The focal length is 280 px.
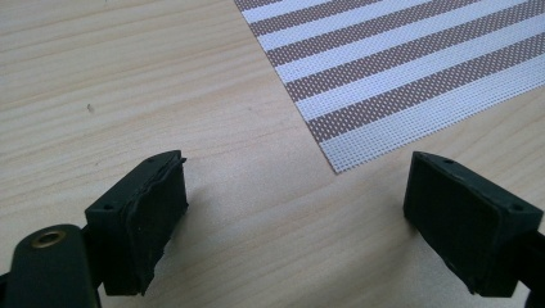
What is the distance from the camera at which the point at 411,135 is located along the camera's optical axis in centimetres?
11.7

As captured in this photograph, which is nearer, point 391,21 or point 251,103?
point 251,103

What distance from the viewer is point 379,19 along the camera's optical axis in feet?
0.496

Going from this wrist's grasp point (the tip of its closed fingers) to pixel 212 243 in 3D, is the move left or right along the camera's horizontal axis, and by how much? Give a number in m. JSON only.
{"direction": "left", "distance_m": 0.030}

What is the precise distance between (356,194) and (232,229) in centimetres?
4.8

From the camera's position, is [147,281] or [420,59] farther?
[420,59]

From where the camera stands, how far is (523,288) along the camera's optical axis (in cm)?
8.4

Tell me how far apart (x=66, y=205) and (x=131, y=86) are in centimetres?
5.8

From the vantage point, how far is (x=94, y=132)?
0.118m

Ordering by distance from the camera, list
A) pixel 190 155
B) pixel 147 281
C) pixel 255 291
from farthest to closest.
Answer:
1. pixel 190 155
2. pixel 255 291
3. pixel 147 281

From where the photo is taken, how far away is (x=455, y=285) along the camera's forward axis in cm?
9.1

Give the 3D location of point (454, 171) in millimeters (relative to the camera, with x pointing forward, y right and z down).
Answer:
(71, 47, 4)

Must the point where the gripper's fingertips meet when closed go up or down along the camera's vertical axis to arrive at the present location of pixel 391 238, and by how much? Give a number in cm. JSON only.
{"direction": "down", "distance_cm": 2.2}

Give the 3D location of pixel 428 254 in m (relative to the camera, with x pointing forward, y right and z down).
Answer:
(0.095, 0.053, 0.035)

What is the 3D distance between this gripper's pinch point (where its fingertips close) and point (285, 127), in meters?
0.020

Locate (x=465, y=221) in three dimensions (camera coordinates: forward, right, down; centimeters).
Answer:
(6.5, 4.5, 1.6)

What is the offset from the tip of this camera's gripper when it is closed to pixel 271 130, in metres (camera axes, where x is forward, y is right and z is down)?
(0.005, -0.010, -0.018)

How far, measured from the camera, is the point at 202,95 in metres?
0.127

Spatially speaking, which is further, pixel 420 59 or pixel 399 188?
pixel 420 59

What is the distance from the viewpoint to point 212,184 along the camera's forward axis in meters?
0.107

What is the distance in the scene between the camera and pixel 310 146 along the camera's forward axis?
114mm

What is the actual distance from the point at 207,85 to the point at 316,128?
0.054 m

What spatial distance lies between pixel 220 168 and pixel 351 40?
9.5 cm

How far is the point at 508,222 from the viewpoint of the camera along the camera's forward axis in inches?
2.18

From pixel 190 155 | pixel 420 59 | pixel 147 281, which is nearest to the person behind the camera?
pixel 147 281

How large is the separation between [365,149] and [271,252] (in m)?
0.055

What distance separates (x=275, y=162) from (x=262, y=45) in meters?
0.066
